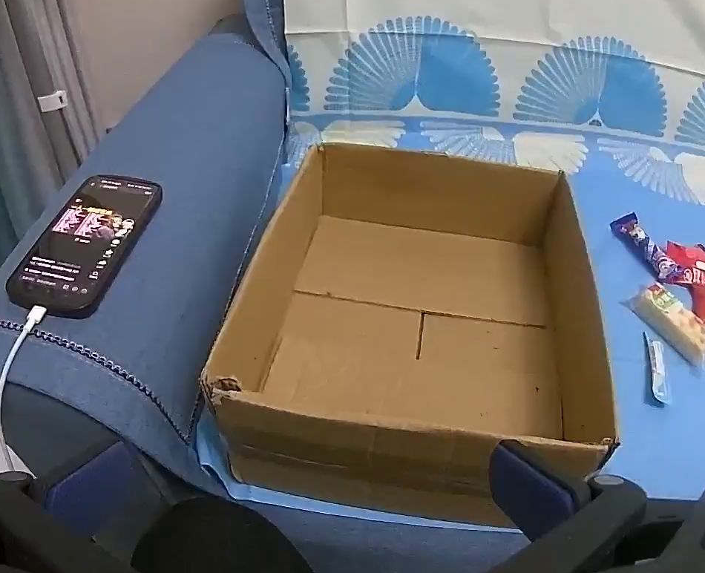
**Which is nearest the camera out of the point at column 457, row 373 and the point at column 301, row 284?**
the point at column 457, row 373

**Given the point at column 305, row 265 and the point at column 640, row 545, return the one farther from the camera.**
the point at column 305, row 265

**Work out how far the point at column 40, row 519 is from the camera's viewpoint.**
7.3cm

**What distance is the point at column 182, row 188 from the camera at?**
50.0cm

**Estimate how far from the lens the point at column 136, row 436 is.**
34.4cm

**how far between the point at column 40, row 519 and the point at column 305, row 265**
53.0cm

